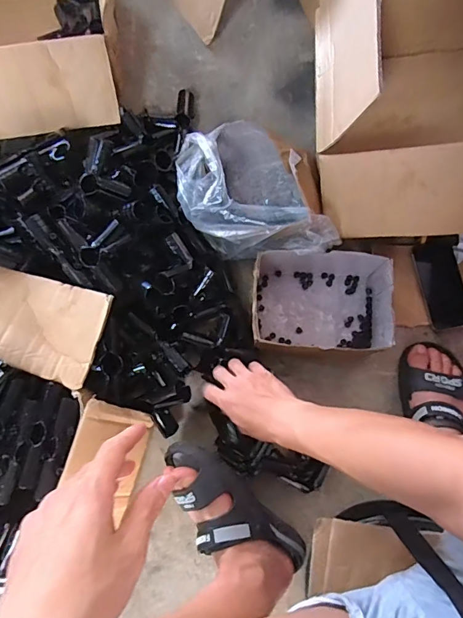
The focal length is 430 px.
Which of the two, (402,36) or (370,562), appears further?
(402,36)

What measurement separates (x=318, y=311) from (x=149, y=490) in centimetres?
48.3

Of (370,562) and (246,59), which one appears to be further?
(246,59)

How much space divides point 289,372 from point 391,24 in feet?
2.19

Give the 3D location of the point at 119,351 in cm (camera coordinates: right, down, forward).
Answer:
(-16.1, 6.1, 61.3)

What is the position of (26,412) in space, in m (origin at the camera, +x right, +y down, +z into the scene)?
(-0.264, 0.132, 0.547)

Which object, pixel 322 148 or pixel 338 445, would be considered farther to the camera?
pixel 322 148

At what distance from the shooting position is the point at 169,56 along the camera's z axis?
2.756 ft

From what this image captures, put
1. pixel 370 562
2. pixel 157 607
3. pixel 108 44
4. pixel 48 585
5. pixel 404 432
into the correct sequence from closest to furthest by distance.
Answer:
pixel 48 585, pixel 404 432, pixel 370 562, pixel 157 607, pixel 108 44

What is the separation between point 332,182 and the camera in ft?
2.16

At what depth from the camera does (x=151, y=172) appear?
0.66m

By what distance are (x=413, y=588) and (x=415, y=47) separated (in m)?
0.86

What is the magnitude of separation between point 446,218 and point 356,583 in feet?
1.77

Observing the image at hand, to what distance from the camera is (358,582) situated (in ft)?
1.75

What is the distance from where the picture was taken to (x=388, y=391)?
70.0 centimetres

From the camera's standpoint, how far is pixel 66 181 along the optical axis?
2.271 ft

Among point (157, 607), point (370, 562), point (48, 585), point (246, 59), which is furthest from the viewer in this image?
point (246, 59)

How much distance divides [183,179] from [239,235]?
12.6 cm

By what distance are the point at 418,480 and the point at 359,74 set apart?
499 mm

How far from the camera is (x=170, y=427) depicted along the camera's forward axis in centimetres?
66.6

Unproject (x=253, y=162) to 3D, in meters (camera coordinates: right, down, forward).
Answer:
(0.039, -0.256, 0.744)

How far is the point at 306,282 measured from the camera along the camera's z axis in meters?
0.74

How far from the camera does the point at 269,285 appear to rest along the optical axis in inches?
28.94
